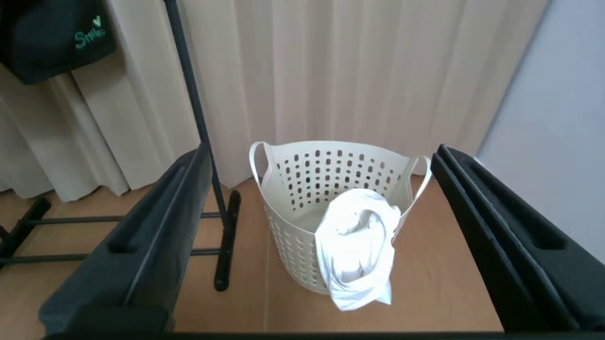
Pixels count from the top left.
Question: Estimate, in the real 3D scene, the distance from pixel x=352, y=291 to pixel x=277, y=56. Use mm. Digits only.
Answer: 681

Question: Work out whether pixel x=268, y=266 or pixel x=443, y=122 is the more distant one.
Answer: pixel x=443, y=122

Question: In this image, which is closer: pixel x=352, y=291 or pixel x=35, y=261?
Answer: pixel x=352, y=291

